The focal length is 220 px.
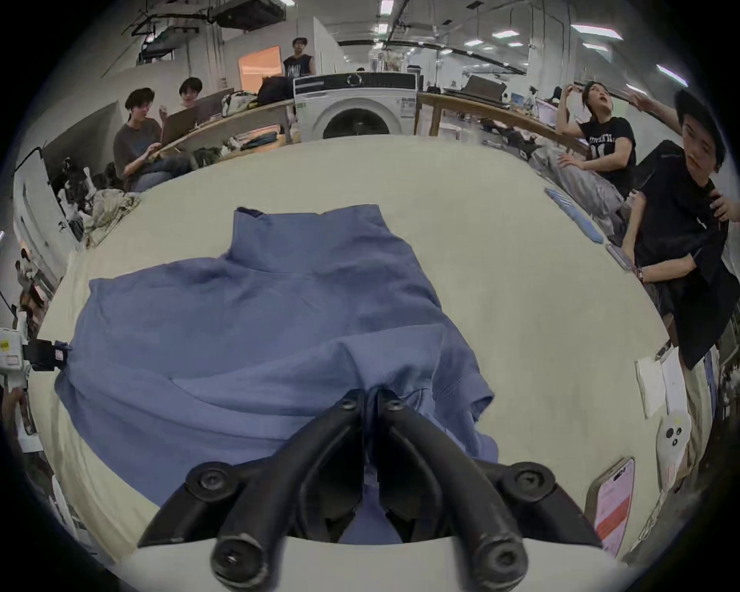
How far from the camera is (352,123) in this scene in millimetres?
873

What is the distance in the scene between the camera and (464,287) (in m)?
0.20

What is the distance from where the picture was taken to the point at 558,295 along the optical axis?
0.646ft

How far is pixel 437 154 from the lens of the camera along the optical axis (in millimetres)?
491

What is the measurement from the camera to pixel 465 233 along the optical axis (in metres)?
0.26

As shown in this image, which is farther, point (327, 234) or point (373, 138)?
point (373, 138)

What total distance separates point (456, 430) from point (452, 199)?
32.5 centimetres

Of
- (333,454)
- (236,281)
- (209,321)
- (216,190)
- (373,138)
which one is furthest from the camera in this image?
(373,138)

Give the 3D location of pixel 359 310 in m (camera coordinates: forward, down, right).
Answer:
(0.169, 0.011, -0.008)

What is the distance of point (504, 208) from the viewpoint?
1.028ft

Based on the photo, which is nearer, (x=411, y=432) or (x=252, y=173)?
(x=411, y=432)

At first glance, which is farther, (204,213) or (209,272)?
(204,213)

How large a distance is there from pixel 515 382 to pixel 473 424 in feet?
0.21

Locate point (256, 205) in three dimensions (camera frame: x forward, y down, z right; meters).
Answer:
(0.316, -0.153, -0.190)

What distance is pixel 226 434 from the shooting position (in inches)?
4.10

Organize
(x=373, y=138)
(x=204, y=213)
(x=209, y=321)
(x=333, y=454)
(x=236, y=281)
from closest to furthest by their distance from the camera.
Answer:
1. (x=333, y=454)
2. (x=209, y=321)
3. (x=236, y=281)
4. (x=204, y=213)
5. (x=373, y=138)

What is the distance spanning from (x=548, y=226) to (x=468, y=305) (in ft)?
0.93

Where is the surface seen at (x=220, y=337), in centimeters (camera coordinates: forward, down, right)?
(15.6, 3.4, -12.7)

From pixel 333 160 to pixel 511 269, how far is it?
0.44m

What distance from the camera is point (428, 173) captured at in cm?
38.9

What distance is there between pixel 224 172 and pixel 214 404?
68.4cm

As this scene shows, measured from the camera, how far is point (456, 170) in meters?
0.42

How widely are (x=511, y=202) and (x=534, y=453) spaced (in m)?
0.40
